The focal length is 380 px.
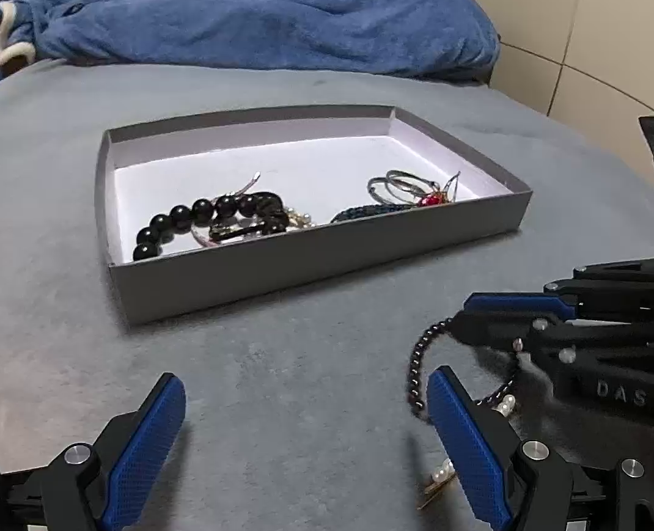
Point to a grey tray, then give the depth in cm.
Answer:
[308, 266], 18.4 cm

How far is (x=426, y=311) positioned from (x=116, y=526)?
170 mm

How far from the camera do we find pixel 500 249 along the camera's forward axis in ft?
0.840

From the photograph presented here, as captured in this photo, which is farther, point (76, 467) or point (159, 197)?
point (159, 197)

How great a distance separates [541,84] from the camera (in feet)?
4.341

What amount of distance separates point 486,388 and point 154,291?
0.504 feet

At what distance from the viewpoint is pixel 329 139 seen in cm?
36.0

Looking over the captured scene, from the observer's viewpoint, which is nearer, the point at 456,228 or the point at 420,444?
the point at 420,444

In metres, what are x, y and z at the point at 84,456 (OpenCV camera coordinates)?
(-0.054, 0.042, 0.063)

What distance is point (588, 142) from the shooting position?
698 mm

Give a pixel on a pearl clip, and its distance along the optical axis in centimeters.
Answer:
[439, 477], 11.6 centimeters

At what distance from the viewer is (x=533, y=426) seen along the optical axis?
14.0 centimetres

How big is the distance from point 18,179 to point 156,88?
1.090 feet

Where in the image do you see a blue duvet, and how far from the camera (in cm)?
(259, 22), 78.2 cm

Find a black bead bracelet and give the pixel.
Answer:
(186, 227)

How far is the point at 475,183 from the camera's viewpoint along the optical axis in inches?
12.42

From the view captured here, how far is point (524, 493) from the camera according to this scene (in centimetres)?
6.2

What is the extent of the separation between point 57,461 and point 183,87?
597 millimetres

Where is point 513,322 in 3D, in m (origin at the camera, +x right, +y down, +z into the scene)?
(0.085, 0.025, 0.156)

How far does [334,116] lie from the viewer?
35.3 cm

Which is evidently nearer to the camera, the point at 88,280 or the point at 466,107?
the point at 88,280
